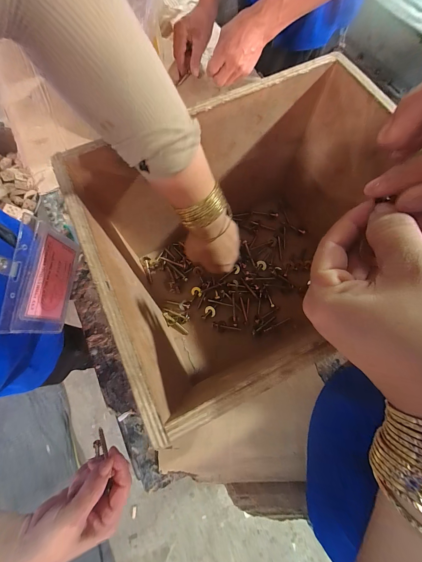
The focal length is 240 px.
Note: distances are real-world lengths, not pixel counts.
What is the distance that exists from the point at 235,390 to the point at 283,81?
11.96 inches

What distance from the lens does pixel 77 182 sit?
0.789 feet

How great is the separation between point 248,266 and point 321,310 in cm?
28.8

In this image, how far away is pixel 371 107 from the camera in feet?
0.806

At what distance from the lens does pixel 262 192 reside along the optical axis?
429 mm

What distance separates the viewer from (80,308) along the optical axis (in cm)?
42.3

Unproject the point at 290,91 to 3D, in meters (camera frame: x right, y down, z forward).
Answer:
(0.089, -0.211, 0.262)

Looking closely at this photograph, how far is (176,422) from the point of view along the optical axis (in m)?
0.149

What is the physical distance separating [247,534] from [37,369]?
44.06 inches

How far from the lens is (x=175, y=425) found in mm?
149

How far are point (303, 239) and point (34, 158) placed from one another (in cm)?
60.8

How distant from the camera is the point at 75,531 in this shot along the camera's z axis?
22.5cm

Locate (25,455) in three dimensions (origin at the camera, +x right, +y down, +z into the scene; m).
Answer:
(-0.843, 0.794, 1.072)

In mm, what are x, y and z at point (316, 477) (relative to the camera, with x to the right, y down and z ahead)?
(151, 281, 337)

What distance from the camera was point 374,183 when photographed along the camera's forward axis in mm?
143

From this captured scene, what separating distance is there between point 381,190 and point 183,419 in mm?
187

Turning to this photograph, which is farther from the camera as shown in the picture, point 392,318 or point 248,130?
point 248,130

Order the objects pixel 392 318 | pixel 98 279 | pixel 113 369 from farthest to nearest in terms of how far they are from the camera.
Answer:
pixel 113 369, pixel 98 279, pixel 392 318

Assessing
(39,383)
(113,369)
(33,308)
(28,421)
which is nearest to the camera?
(33,308)

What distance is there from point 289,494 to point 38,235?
1.477 feet

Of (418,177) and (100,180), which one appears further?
(100,180)

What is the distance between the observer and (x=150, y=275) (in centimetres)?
42.2

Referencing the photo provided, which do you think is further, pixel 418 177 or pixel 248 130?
pixel 248 130
